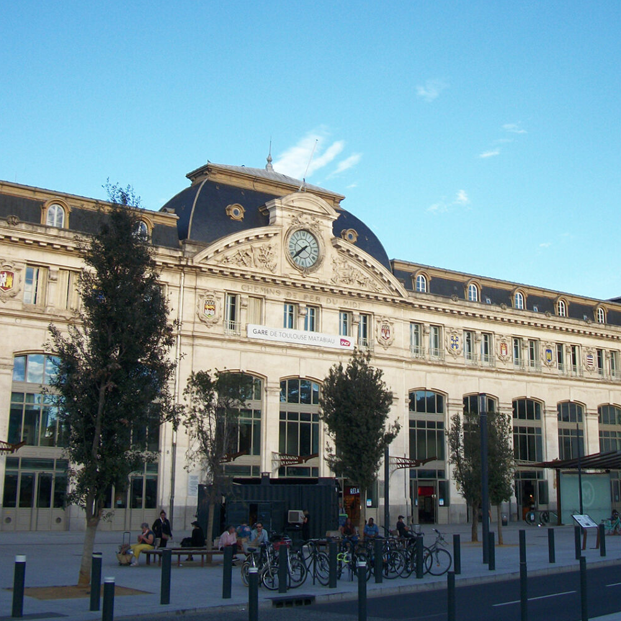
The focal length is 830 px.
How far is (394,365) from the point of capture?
4962cm

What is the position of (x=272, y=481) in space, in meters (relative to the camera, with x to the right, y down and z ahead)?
(-1.52, 6.87, 33.20)

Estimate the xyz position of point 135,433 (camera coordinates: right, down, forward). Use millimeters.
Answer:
(-4098, 2892, 19381)

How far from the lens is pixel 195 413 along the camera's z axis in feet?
94.5

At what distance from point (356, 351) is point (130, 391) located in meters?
16.9

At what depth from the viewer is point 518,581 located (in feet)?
68.2

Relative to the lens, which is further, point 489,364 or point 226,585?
point 489,364

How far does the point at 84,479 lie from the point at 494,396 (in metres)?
39.5

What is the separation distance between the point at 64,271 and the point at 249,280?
9750mm

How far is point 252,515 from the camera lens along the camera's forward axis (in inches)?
1140

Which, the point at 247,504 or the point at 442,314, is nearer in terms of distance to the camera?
the point at 247,504

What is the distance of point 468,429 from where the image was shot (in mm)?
37436

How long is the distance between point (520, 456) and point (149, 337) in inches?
1590

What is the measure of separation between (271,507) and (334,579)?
10754mm

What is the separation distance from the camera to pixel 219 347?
43.2 m

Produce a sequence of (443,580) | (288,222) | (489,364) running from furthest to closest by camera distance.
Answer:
(489,364)
(288,222)
(443,580)

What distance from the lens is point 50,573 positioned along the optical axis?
69.0 feet

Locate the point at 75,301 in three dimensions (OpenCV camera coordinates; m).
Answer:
(-11.25, -0.42, 39.61)

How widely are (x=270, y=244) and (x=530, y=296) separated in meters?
22.4

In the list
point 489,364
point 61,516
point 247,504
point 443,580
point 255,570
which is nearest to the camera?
point 255,570

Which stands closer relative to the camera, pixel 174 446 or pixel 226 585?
pixel 226 585

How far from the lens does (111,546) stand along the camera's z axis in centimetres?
3158

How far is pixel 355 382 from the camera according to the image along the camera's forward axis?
1229 inches
